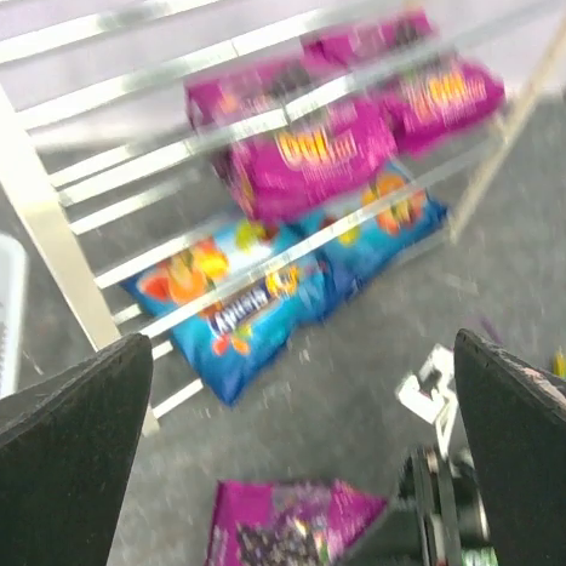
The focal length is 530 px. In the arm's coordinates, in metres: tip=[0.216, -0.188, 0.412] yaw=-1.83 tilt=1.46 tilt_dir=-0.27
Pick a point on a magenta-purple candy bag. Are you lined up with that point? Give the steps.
Magenta-purple candy bag: pixel (268, 531)
Going straight down, the gripper lands at: (258, 521)
Offset right in the image ~ 0.008 m
Offset up in the image ~ -0.007 m
Image right, in the arm's axes = (cos(yaw), sin(yaw)) = (cos(-1.83), sin(-1.83)) = (-0.256, -0.967)
Image up, in the arm's axes = (-sin(yaw), cos(yaw)) = (0.967, -0.256)
Move = offset right * image right + offset up * image up = 0.008 * (-0.256, -0.967) + (-0.007) * (0.967, -0.256) = (-0.009, -0.006) m
Target = tip + move = (0.216, -0.188) + (-0.009, -0.006) = (0.207, -0.194) m
Length of the move = sqrt((-0.009)**2 + (-0.006)**2) = 0.011 m
Lined up (within 0.02 m)? 0.011 < 0.02, so yes
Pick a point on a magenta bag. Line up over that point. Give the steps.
Magenta bag: pixel (447, 95)
Going straight down, the gripper lands at: (258, 521)
Offset right in the image ~ 0.151 m
Offset up in the image ~ 0.333 m
Image right, in the arm's axes = (cos(yaw), sin(yaw)) = (cos(-1.83), sin(-1.83)) = (-0.256, -0.967)
Image up, in the arm's axes = (-sin(yaw), cos(yaw)) = (0.967, -0.256)
Move = offset right * image right + offset up * image up = 0.151 * (-0.256, -0.967) + 0.333 * (0.967, -0.256) = (0.283, -0.231) m
Target = tip + move = (0.216, -0.188) + (0.283, -0.231) = (0.499, -0.419) m
Length of the move = sqrt(0.283**2 + (-0.231)**2) = 0.365 m
Lined up before the move (within 0.02 m)? 0.365 >= 0.02, so no
